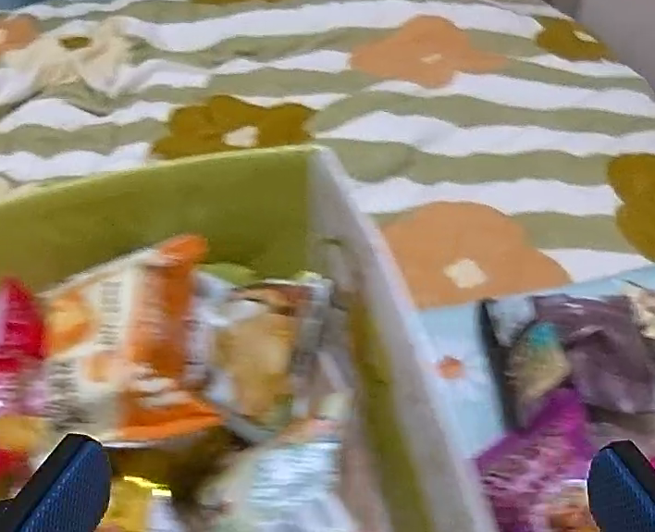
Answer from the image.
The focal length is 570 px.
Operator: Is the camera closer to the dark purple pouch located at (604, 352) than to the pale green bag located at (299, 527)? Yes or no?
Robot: No.
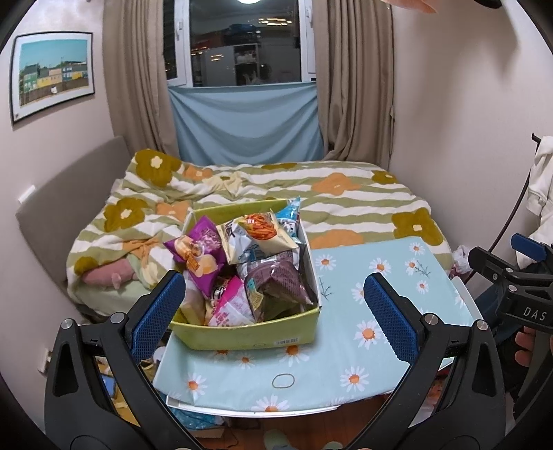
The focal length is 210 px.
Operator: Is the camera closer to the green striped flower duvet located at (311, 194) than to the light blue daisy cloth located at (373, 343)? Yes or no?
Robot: No.
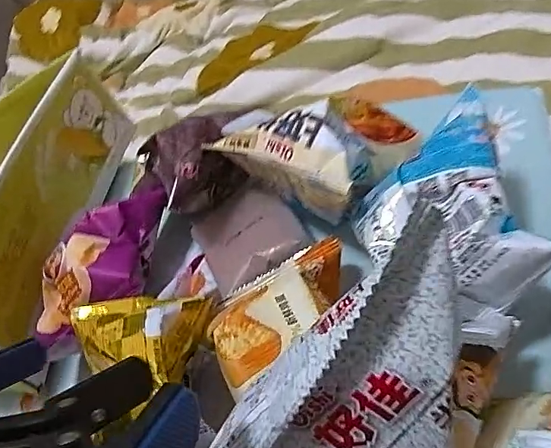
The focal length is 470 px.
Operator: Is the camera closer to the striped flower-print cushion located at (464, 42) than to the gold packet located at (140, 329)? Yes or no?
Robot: No.
